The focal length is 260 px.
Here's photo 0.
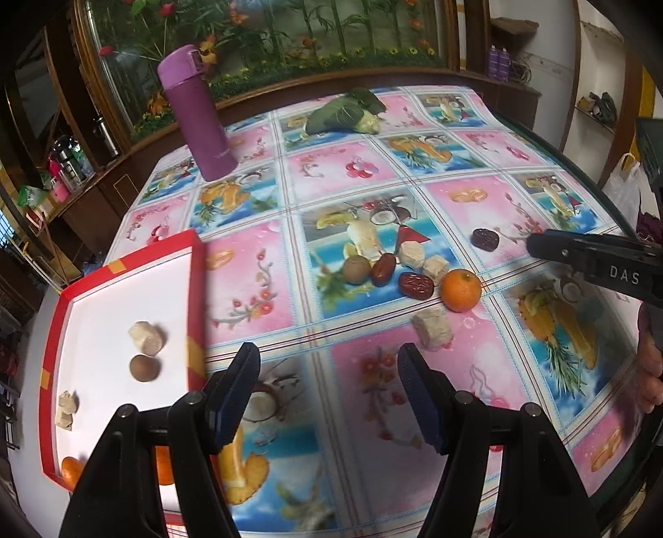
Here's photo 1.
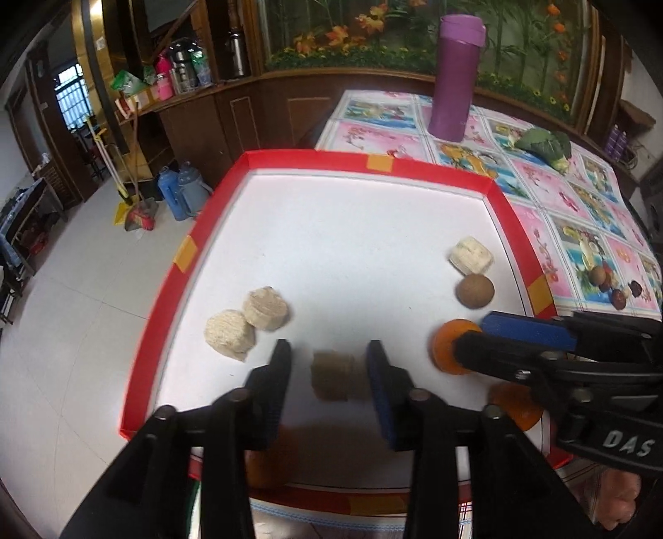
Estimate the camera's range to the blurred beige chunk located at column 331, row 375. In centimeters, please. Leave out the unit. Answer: 11.5
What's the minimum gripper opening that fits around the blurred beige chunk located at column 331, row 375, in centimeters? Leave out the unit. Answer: 1.9
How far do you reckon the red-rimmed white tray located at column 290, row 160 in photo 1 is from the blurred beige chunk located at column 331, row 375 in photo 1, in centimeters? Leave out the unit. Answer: 20.2
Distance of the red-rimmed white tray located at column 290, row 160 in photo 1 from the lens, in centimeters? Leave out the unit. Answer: 22.8
